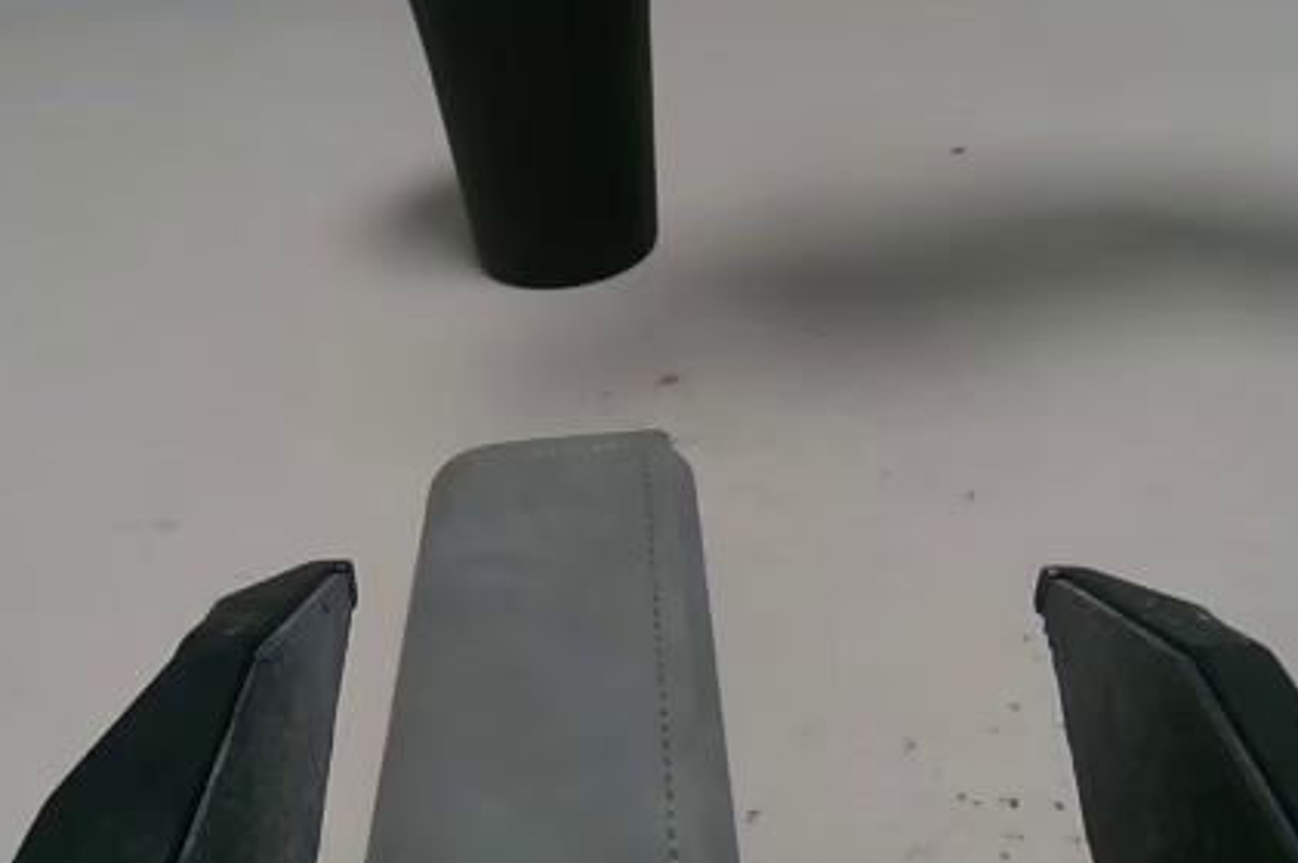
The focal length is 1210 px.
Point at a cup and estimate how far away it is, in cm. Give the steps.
Location: (534, 63)
Endpoints: (438, 95), (648, 33)
Apparent size = sqrt((648 - 438)^2 + (95 - 33)^2) = 219 px
True size: about 6.2 cm
Distance = focal length * true size / apparent size = 1210 * 6.2 / 219 = 34.3 cm
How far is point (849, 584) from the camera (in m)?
0.251
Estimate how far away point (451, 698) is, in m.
0.204
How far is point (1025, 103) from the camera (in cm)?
44.4
